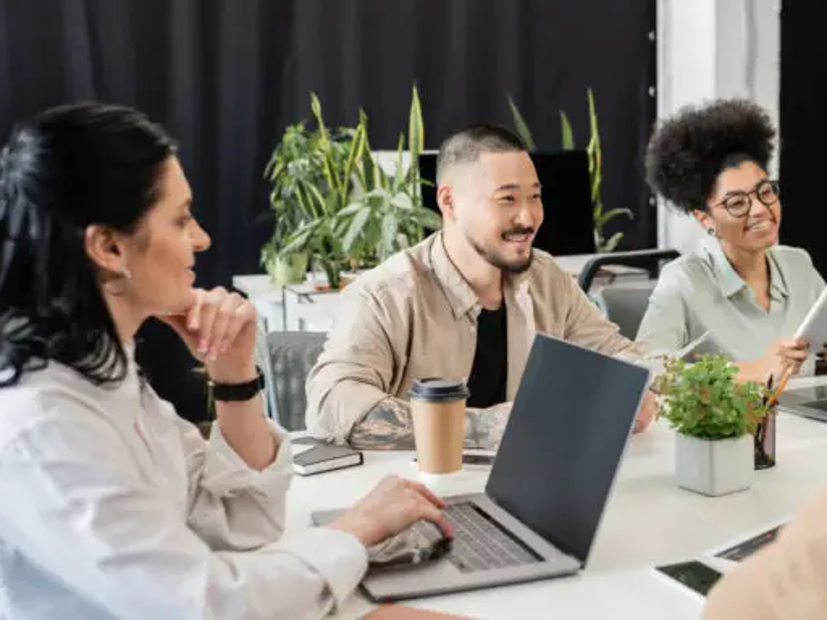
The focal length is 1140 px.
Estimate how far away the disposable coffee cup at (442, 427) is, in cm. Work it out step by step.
Edge pixels: (439, 378), (439, 475)
Physical span parallel to the image plane ≈ 14.6 cm
Span in the image = 475 − 378 = 97 px
Distance = focal length × physical span ÷ span in the image = 1140 × 14.6 ÷ 97 = 171.6 cm
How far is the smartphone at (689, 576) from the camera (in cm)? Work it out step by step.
Edge pixels: (657, 566), (707, 594)
Physical span parallel to the image plane ≈ 6.5 cm
Span in the image = √((707 − 657)² + (594 − 566)²) = 57 px
Distance = focal length × physical span ÷ span in the image = 1140 × 6.5 ÷ 57 = 130.0 cm
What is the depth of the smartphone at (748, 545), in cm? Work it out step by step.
Edge pixels: (714, 557), (783, 524)
Physical span parallel to the image plane ≈ 9.1 cm
Span in the image = √((783 − 714)² + (557 − 524)²) = 76 px
Distance = focal length × physical span ÷ span in the image = 1140 × 9.1 ÷ 76 = 136.5 cm
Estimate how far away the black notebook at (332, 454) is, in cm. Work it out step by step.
Edge pixels: (292, 461), (362, 453)
Physical span parallel to the image plane ≈ 11.3 cm
Span in the image = √((362 − 292)² + (461 − 453)²) = 70 px
Distance = focal length × physical span ÷ span in the image = 1140 × 11.3 ÷ 70 = 184.0 cm
